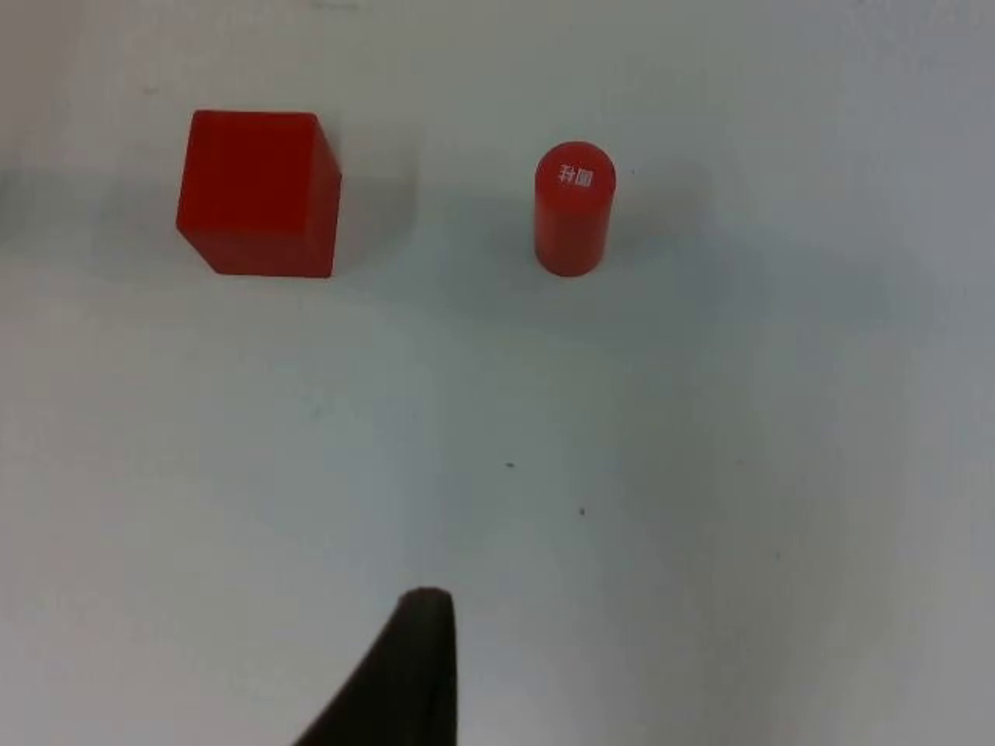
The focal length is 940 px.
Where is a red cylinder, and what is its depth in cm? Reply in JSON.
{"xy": [576, 174], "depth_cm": 33.7}
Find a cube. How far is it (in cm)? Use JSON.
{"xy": [257, 213], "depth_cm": 35.5}
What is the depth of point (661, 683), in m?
0.347
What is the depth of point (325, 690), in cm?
35.2
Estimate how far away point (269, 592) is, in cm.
36.3
